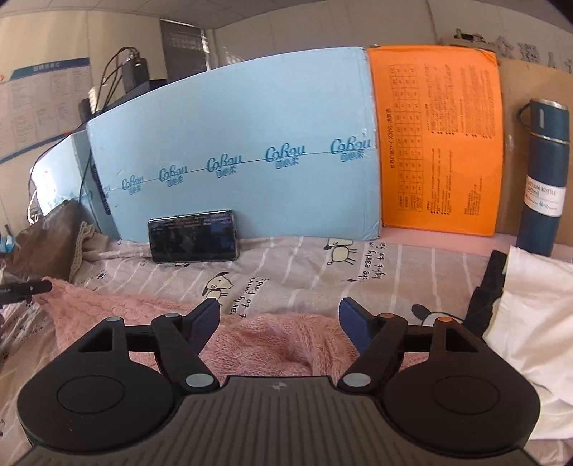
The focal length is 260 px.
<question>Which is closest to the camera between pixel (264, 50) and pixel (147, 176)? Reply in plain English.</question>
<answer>pixel (147, 176)</answer>
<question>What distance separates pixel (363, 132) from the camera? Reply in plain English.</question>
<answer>The camera is 31.6 cm from pixel (363, 132).</answer>
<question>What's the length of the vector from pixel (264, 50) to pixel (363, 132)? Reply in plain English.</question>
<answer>Just about 414.6 cm.</answer>
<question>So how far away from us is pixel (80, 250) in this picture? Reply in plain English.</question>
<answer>I'd say 45.4 cm.</answer>
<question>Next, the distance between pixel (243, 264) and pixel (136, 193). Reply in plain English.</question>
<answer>My estimate is 22.8 cm.</answer>
